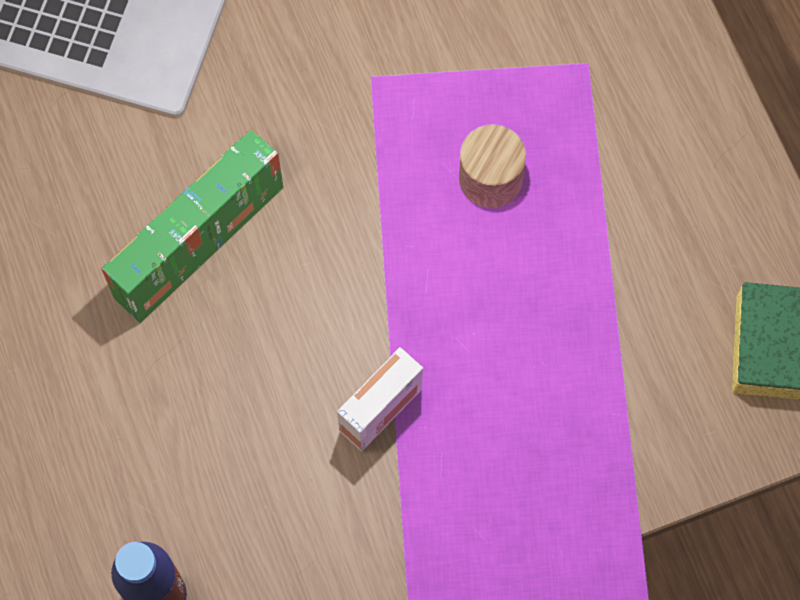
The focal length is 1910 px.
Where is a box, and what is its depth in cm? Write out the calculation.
Position in the image: (380, 399)
Edge pixels: (345, 435), (416, 362)
Apparent size = sqrt((416 - 345)^2 + (435 - 362)^2) = 102 px
Actual size: about 9.1 cm
Distance from the camera = focal length * actual size / apparent size = 1910 * 9.1 / 102 = 170.4 cm
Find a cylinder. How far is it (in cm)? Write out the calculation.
Position in the image: (491, 166)
Edge pixels: (489, 207), (495, 125)
Apparent size = sqrt((495 - 489)^2 + (207 - 125)^2) = 82 px
Actual size: about 7.6 cm
Distance from the camera = focal length * actual size / apparent size = 1910 * 7.6 / 82 = 177.0 cm
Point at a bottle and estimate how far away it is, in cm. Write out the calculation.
Position in the image: (146, 573)
Edge pixels: (111, 571), (177, 571)
Apparent size = 177 - 111 = 66 px
Actual size: about 5.3 cm
Distance from the camera = focal length * actual size / apparent size = 1910 * 5.3 / 66 = 153.4 cm
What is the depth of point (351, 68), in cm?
179.3
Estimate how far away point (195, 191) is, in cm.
166.4
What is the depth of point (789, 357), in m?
1.664
